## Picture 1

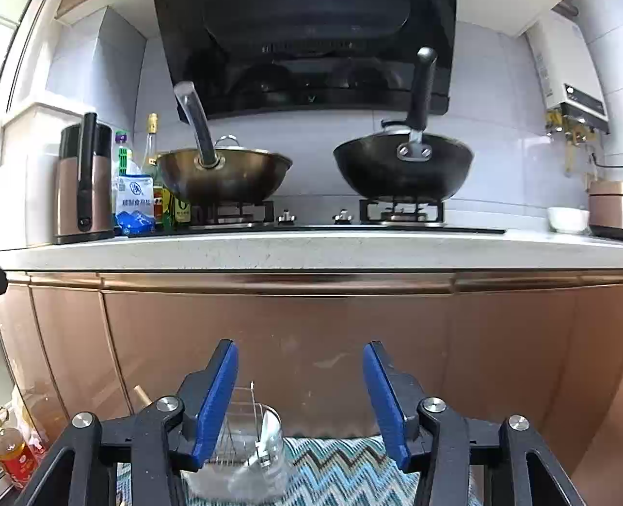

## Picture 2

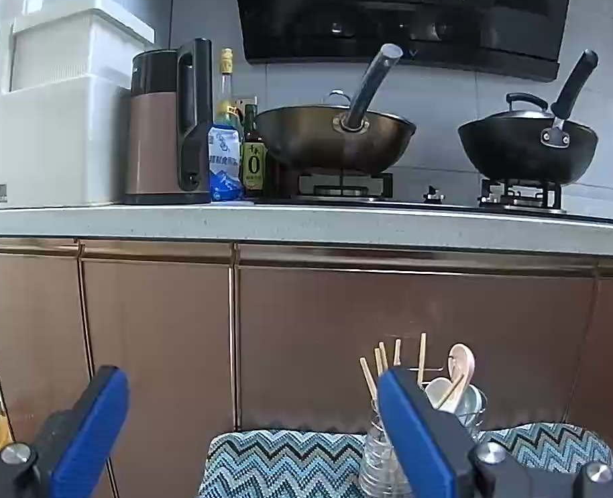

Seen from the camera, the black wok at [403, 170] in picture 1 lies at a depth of 53.4 cm.
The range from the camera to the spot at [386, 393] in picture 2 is 11.5 cm.
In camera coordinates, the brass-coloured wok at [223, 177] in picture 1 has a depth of 57.9 cm.
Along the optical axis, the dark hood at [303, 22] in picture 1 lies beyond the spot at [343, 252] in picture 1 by 19.5 cm.
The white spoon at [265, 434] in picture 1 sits 29.2 cm from the camera.
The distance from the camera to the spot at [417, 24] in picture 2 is 92.9 cm.
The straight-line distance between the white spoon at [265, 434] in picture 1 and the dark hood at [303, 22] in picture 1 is 82.7 cm.
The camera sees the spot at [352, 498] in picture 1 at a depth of 29.3 cm.
